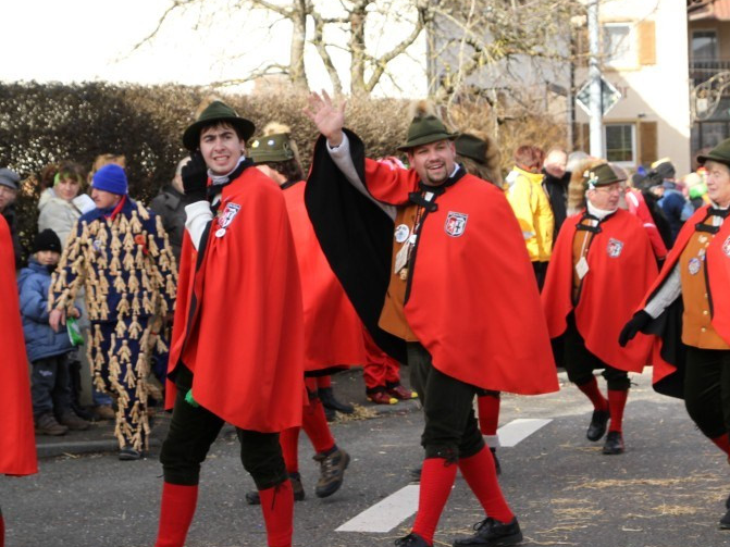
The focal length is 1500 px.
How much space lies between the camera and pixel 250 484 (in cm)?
908

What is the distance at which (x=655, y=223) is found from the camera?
1121 cm

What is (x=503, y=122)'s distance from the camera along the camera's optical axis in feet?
71.9

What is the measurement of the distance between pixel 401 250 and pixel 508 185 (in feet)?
23.5

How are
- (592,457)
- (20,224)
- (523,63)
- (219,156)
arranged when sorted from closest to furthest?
(219,156), (592,457), (20,224), (523,63)

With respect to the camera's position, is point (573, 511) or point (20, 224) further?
point (20, 224)

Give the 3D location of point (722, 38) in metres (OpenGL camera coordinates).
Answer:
(11.85, 7.78, -49.55)

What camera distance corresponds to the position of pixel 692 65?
4851 centimetres

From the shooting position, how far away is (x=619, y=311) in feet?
32.9

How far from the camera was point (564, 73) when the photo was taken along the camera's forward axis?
914 inches

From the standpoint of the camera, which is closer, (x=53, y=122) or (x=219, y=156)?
(x=219, y=156)

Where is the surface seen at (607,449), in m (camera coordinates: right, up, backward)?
(1.59, -1.16, -9.88)

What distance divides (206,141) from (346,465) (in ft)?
10.2

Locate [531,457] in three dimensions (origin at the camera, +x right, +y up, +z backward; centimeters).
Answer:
(109, -121, -990)

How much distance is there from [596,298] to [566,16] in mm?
10769

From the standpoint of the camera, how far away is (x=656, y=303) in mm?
8174

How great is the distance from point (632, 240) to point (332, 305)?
258 centimetres

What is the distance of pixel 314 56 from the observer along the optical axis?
25698mm

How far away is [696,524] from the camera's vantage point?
7.62 metres

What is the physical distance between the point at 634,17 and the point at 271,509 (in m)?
35.1

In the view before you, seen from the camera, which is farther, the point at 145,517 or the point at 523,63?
the point at 523,63

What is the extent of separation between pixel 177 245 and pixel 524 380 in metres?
6.36

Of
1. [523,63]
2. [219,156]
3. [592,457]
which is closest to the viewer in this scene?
[219,156]
